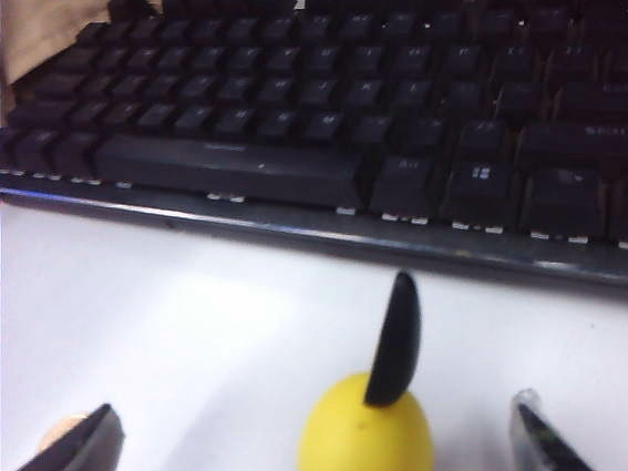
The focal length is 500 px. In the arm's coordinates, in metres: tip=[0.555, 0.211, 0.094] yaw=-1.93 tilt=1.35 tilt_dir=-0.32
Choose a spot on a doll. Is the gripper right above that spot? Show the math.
Doll: pixel (366, 431)
Spot straight below the gripper: (323, 427)
Gap right in the image ≈ 0.009 m
Gap up in the image ≈ -0.002 m
Image right, in the arm's axes = (cos(yaw), sin(yaw)) = (cos(-1.93), sin(-1.93)) = (-0.352, -0.936)
Image up, in the arm's axes = (-sin(yaw), cos(yaw)) = (0.936, -0.352)
Move = gap right × image right + gap up × image up = 0.009 × (-0.352, -0.936) + (-0.002) × (0.936, -0.352) = (-0.005, -0.008) m
New position = tip + move = (0.555, 0.211) + (-0.005, -0.008) = (0.550, 0.203) m
Length of the move = √((-0.005)² + (-0.008)²) = 0.009 m
Lined up (within 0.02 m)? 0.009 < 0.02, so yes
